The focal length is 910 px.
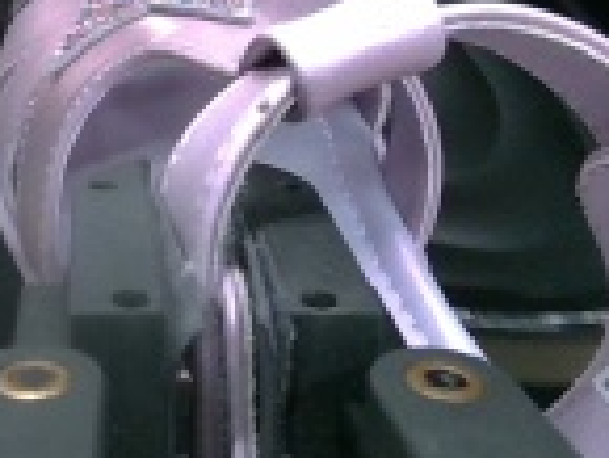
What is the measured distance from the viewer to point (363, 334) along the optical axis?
8.3 cm

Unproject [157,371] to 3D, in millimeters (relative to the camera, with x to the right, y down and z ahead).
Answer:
(-13, 13, 80)

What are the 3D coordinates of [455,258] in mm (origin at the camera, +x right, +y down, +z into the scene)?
(38, 7, 256)

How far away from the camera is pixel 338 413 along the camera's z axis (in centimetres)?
8.3

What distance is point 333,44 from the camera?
100 mm

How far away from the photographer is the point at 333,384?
3.26 inches

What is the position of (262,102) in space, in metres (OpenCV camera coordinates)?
(-0.005, -0.013, 0.097)

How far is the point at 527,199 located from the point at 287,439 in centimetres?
20.8

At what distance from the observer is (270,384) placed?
0.085 metres

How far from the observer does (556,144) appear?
0.294 meters

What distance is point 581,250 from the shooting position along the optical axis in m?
0.278

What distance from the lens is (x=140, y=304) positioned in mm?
83

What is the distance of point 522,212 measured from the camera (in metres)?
0.278
